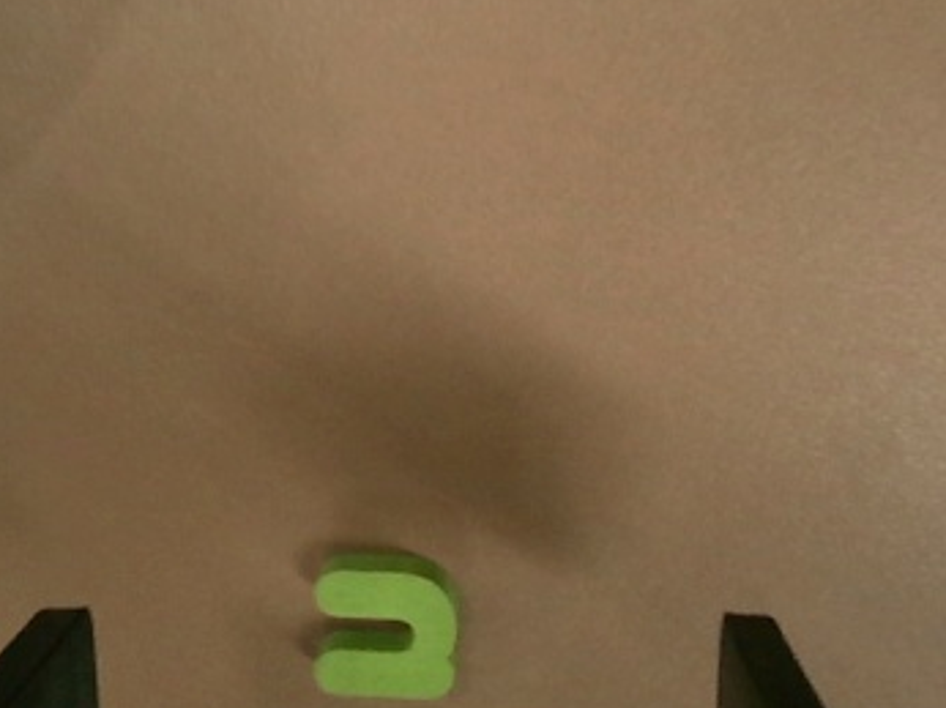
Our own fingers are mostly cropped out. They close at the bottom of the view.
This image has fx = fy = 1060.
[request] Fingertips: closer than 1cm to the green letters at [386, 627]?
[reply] No
